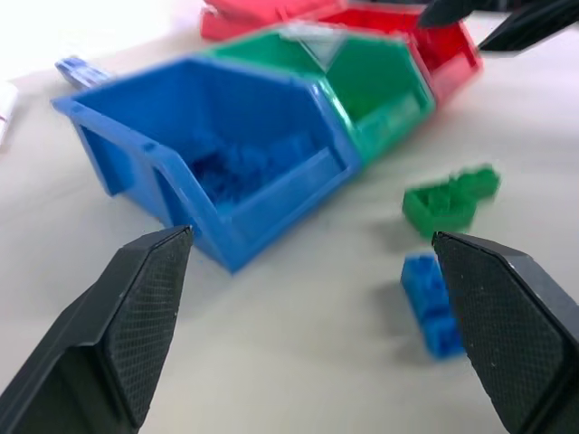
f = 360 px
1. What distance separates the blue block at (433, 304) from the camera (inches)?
about 6.7 inches
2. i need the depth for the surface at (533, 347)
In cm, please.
about 6.3 centimetres
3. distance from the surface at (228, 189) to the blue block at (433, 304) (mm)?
about 157 millimetres
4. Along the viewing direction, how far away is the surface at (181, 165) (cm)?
about 18.0 centimetres
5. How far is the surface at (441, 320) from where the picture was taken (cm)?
about 16.7 centimetres
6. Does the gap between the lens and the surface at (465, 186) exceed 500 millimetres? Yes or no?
no
